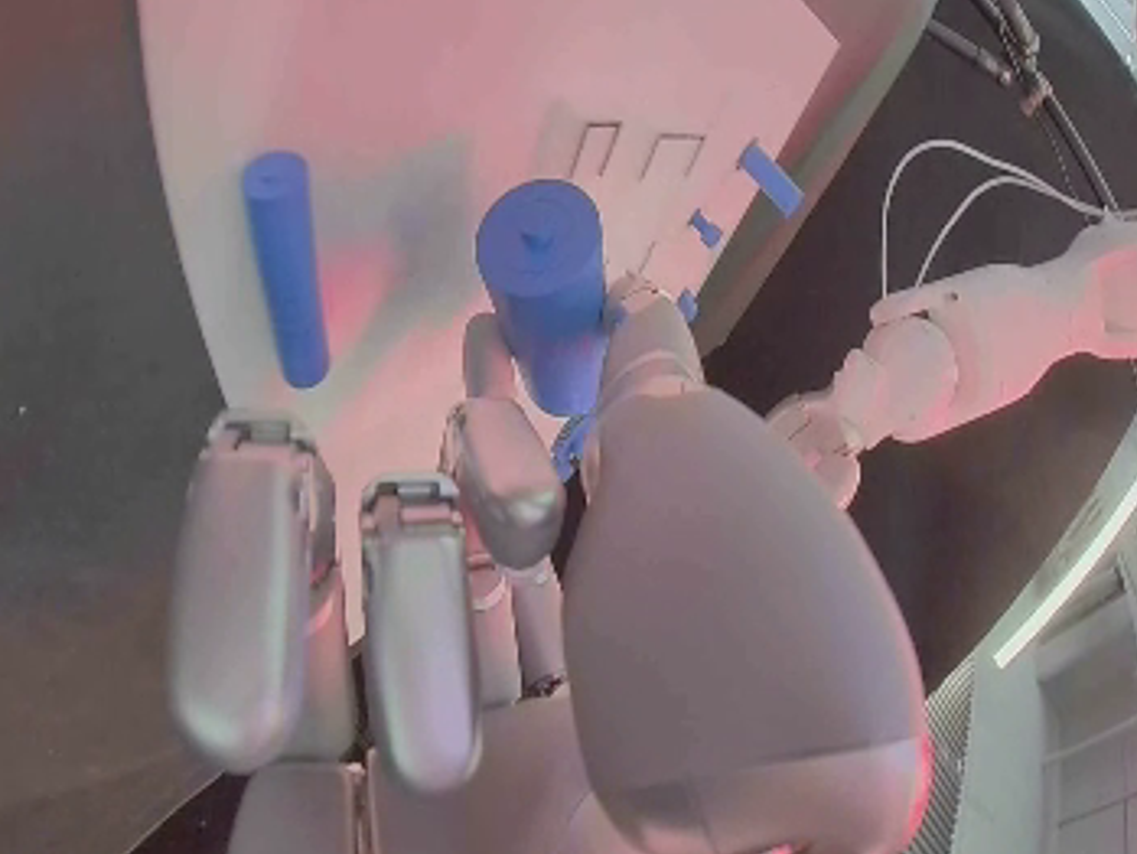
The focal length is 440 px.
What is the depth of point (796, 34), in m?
0.20
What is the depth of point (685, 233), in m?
0.27
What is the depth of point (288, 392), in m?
0.12
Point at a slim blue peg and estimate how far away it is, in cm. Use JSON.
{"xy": [281, 262], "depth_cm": 7.5}
